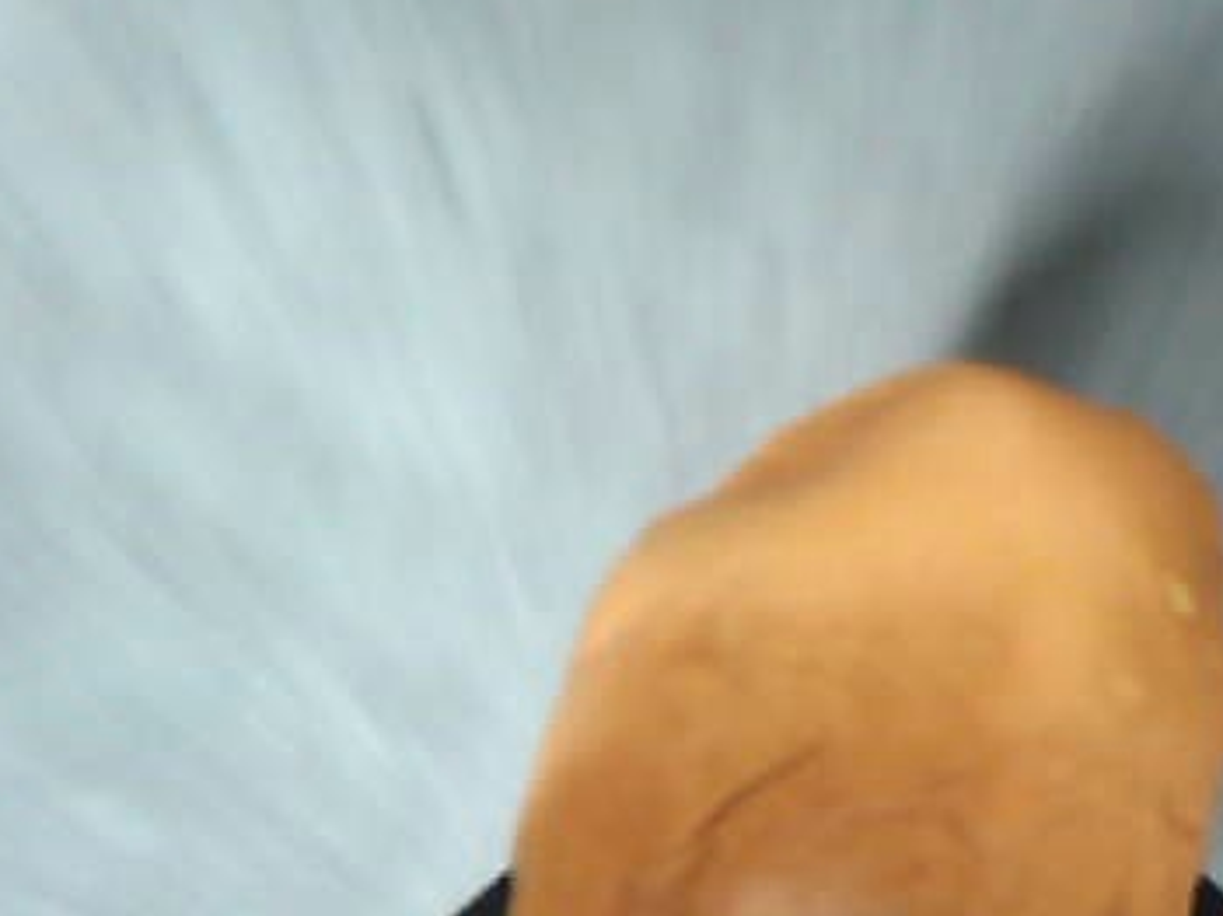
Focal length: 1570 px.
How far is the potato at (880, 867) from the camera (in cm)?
9.6
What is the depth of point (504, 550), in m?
0.182
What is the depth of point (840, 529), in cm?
10.2
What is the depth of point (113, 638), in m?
0.202
